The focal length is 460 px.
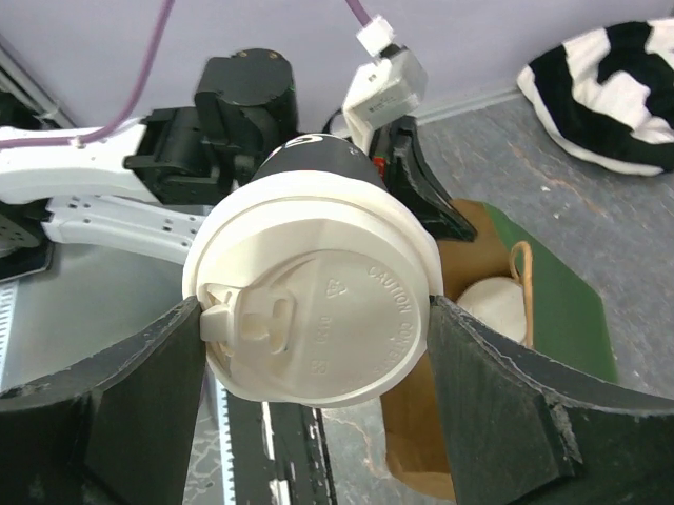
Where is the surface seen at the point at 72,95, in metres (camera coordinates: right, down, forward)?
(-0.406, -0.242, 0.682)

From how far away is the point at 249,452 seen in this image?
1.834 feet

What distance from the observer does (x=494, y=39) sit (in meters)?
0.748

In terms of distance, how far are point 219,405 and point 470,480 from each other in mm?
548

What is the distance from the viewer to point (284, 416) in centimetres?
57.5

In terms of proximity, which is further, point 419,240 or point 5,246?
point 5,246

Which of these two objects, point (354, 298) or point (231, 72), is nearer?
point (354, 298)

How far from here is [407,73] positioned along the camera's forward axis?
0.289 meters

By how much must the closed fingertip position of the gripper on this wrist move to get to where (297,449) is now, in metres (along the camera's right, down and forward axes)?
(-0.042, 0.224, 0.404)

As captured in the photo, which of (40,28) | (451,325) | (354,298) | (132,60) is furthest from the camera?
(132,60)

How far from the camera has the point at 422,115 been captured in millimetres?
777

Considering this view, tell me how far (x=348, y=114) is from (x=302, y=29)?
1.449 feet

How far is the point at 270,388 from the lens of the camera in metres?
0.147

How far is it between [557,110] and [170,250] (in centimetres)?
57.2

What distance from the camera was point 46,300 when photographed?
72.5cm

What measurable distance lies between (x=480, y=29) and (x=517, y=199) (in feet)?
0.936

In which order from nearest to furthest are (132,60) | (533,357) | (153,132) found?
(533,357)
(153,132)
(132,60)

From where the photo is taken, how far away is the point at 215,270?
132mm

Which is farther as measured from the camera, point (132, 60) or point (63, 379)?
point (132, 60)

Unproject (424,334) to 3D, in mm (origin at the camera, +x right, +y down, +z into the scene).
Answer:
(27, 25, 142)

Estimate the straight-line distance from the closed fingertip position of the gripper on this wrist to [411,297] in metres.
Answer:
0.031

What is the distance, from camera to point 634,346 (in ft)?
1.797

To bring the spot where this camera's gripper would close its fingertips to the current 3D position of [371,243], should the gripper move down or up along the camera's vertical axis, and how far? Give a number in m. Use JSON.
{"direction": "up", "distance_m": 0.020}

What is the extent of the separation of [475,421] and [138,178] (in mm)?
361

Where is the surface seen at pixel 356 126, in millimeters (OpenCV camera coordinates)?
(13, -84, 305)

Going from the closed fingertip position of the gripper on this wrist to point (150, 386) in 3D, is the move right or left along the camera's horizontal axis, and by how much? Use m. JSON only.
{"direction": "left", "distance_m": 0.031}
